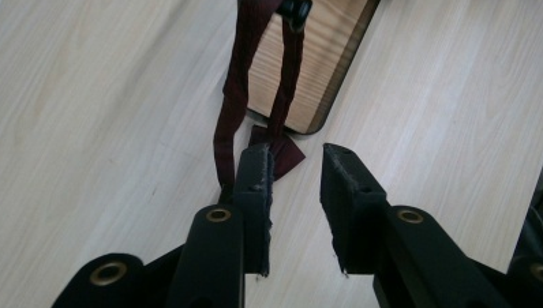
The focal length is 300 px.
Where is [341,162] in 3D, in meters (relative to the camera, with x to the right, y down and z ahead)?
(0.022, 0.003, 0.091)

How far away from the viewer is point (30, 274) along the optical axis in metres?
0.268

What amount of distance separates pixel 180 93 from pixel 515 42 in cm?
36.9

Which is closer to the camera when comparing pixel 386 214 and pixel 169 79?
pixel 386 214

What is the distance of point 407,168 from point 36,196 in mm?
363

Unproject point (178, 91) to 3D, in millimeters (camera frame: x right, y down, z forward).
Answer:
(-95, -63, 298)

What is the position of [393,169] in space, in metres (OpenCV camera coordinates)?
(0.123, 0.016, 0.299)

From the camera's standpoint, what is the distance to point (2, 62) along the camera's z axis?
0.964 ft

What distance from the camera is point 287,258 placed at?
0.282 m

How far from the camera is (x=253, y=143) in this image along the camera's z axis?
292 mm

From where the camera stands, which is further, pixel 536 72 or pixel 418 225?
pixel 536 72

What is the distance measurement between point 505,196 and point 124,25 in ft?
1.417

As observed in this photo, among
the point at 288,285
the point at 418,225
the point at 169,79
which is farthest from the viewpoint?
the point at 169,79

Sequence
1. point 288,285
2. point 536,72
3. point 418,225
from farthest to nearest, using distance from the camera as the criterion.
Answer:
point 536,72 > point 288,285 > point 418,225

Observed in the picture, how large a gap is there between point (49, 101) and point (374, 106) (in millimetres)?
330

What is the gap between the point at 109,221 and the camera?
0.278m

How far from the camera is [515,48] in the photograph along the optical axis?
325 millimetres

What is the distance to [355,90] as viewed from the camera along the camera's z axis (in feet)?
1.010

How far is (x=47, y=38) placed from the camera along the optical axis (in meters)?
0.300

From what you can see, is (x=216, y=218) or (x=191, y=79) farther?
(x=191, y=79)

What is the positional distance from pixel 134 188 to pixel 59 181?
7.2cm

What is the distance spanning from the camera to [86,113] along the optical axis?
29.0cm

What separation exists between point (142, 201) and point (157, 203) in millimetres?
15
